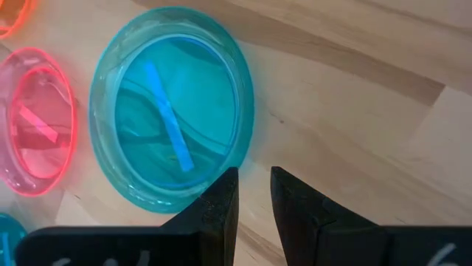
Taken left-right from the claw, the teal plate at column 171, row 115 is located 2.4in to the left.
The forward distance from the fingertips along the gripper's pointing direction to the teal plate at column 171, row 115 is 3.6in.
